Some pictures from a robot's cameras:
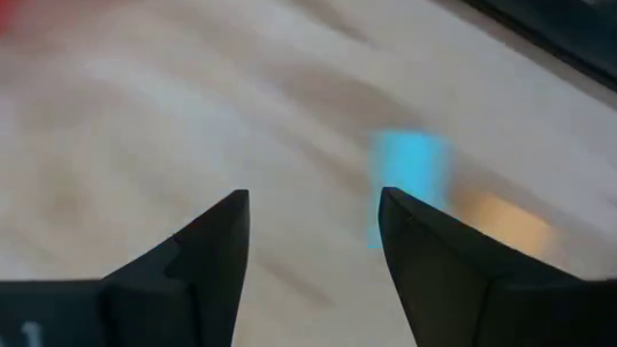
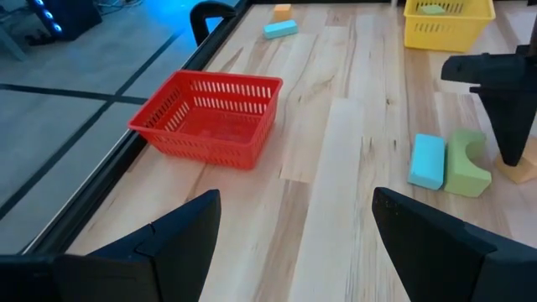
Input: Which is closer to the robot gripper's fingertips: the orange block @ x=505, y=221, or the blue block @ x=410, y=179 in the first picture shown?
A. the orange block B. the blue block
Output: B. the blue block
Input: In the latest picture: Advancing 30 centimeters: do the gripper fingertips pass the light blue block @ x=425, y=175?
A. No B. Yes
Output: B. Yes
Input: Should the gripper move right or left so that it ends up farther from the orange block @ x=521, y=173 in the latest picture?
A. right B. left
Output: B. left
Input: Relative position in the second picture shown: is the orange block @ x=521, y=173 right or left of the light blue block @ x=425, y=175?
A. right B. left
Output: A. right
